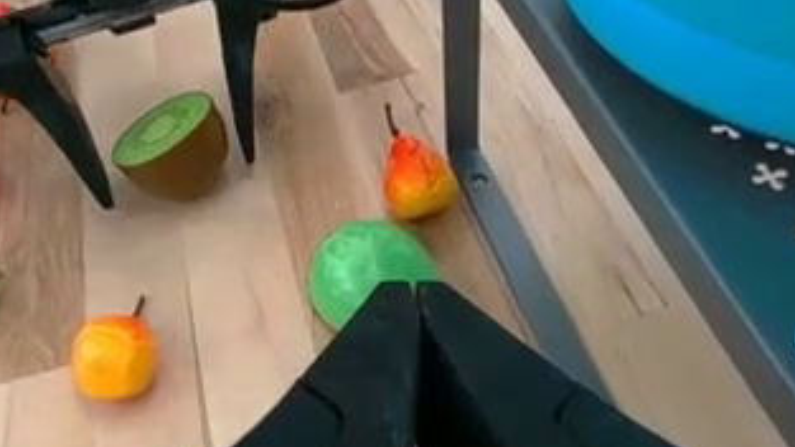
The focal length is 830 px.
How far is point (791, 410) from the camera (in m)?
0.14
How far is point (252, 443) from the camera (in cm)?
6.4
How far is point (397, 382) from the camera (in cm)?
7.5
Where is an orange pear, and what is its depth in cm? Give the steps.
Pixel: (412, 176)
Edges: (384, 163), (448, 163)
Apparent span = 448 - 384 = 64 px
Physical span ≈ 2.6 cm
Distance = focal length × physical span / apparent span = 830 × 2.6 / 64 = 33.7 cm
